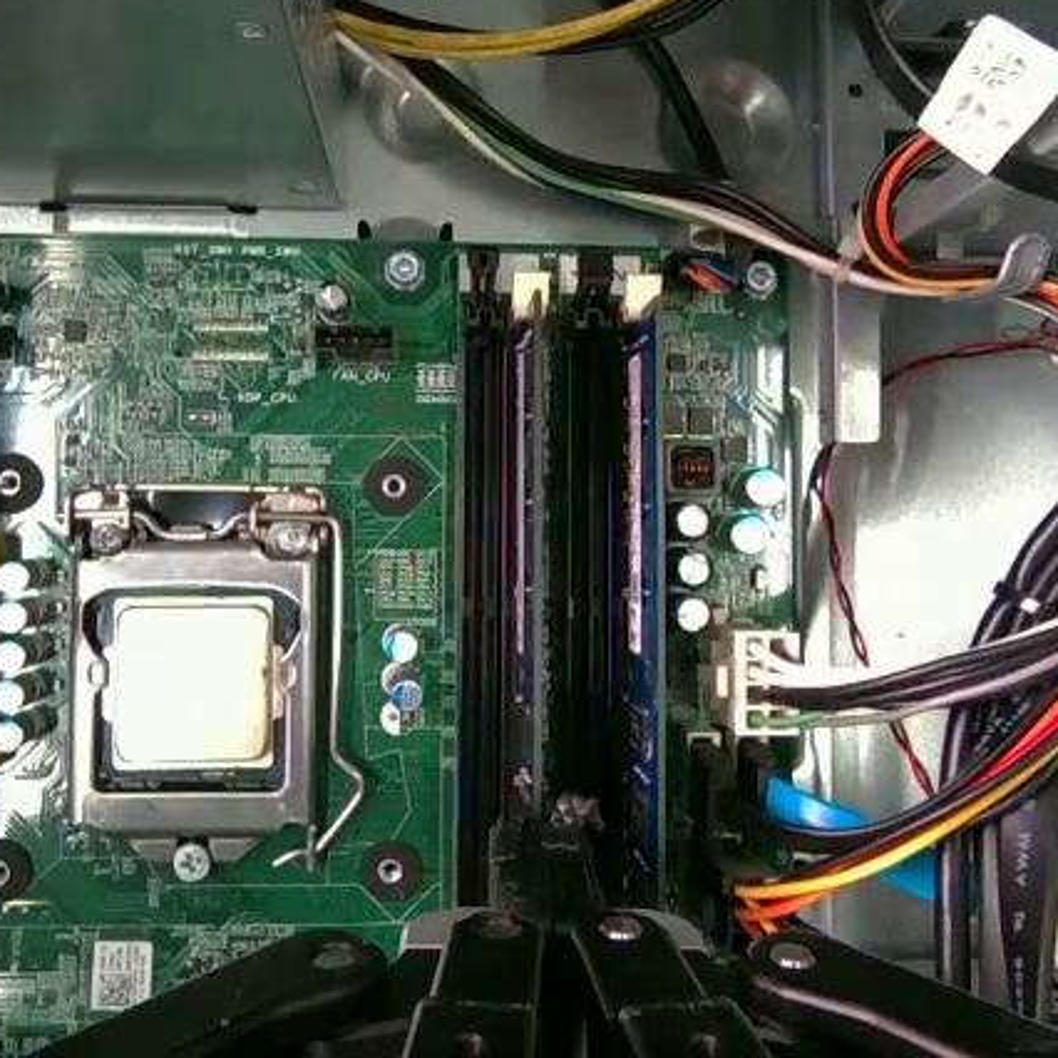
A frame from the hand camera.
Starting at the camera, which would the arm touch after the shorter straight move, the CPU socket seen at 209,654 or the white tag seen at 1009,75? Return JSON.
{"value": "the white tag"}
A tool is carried from the white tag seen at 1009,75 straight over to the CPU socket. Does it head right or left in the picture? Return JSON.
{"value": "left"}
Cropping in from just one edge, from which edge, top or bottom, would the white tag seen at 1009,75 survive longer than the CPU socket? Return JSON.
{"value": "bottom"}
Which way does the white tag seen at 1009,75 slide in the picture if it's pulled toward the CPU socket, left or right? Return JSON.
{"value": "left"}
Which of the white tag seen at 1009,75 or the CPU socket could be photographed in full against the smaller backdrop? Return JSON.
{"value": "the white tag"}
Which should you avoid if you want the larger object, the white tag seen at 1009,75 or the CPU socket? Return JSON.
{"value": "the white tag"}
